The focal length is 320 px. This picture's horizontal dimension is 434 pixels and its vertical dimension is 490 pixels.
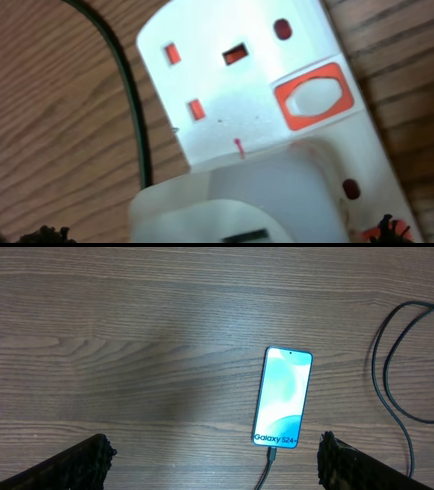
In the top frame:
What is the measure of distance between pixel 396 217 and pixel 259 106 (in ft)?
0.18

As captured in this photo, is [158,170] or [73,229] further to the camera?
[73,229]

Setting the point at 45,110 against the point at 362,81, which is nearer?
the point at 362,81

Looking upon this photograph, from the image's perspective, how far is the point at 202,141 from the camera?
0.12 m

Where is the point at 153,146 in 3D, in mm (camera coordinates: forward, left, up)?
(160, 32, -13)

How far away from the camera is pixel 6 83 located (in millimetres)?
200

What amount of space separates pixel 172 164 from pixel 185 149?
38 mm

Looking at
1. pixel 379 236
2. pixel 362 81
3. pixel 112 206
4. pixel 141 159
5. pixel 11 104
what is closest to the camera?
pixel 379 236

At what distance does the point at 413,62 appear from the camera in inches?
4.20

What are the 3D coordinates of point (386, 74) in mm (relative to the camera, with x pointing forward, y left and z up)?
(111, -60, 17)

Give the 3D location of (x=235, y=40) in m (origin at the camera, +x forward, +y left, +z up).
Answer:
(0.105, -0.006, 0.027)

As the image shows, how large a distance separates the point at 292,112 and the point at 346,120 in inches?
0.67

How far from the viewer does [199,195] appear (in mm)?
84

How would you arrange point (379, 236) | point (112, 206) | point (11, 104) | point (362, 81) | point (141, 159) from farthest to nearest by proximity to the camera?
point (11, 104)
point (112, 206)
point (141, 159)
point (362, 81)
point (379, 236)

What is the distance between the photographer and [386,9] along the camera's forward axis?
0.11 meters

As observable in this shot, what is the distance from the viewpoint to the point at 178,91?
11.9 cm

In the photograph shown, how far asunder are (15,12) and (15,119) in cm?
6.5

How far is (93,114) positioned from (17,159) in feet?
0.26

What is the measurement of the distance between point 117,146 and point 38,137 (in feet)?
0.21

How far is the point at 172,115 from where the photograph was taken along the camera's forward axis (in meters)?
0.12

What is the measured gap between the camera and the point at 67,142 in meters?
0.19

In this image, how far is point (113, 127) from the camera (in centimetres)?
16.9

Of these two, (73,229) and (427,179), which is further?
(73,229)
